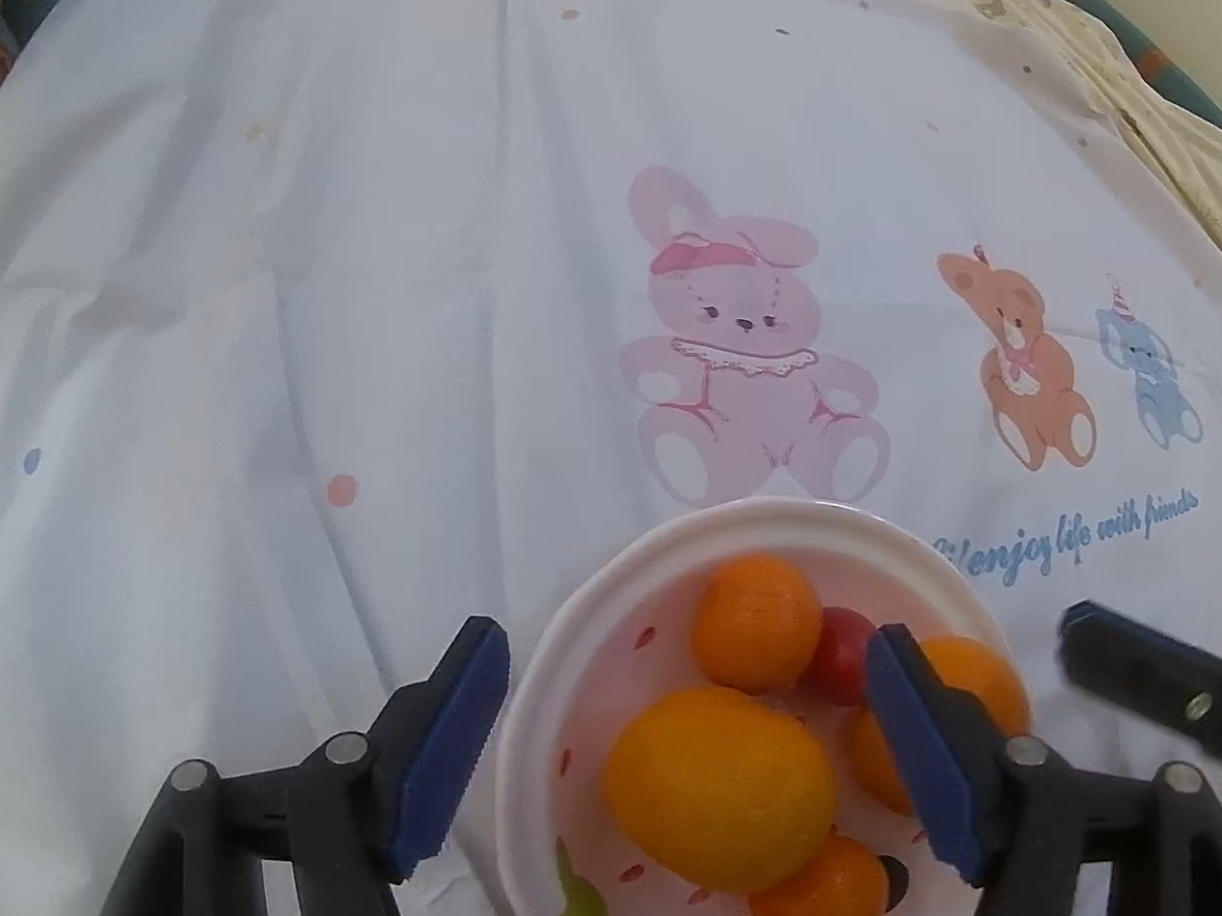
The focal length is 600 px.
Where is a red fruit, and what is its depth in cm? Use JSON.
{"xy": [842, 652], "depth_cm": 17.7}
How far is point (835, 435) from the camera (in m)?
0.235
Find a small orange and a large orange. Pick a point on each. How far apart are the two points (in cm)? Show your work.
Small orange: pixel (756, 621), depth: about 16.2 cm
Large orange: pixel (719, 788), depth: about 12.4 cm
Offset in the image plane: about 3.4 cm
Depth offset = 16.2 - 12.4 = 3.8 cm
Straight-line distance = sqrt(offset in the image plane^2 + depth offset^2) = sqrt(3.4^2 + 3.8^2) = 5.1 cm
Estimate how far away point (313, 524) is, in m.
0.151
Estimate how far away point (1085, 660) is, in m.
0.111
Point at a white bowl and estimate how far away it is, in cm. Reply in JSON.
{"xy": [583, 618], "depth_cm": 16.1}
